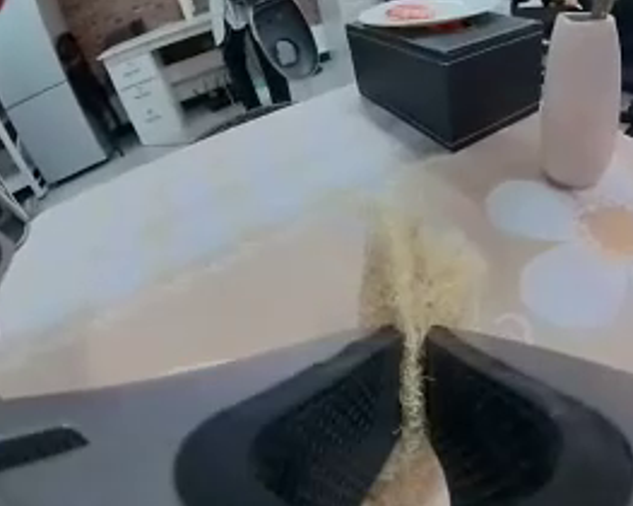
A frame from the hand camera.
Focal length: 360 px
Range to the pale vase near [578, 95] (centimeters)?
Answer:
About 17.3 centimeters.
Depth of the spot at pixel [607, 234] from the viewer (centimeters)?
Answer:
About 18.8 centimeters.
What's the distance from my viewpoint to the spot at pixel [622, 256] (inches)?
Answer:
About 6.8 inches.
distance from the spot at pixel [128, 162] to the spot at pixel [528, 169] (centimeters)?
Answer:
About 277.0 centimeters.
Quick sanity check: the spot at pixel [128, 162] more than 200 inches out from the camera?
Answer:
No.
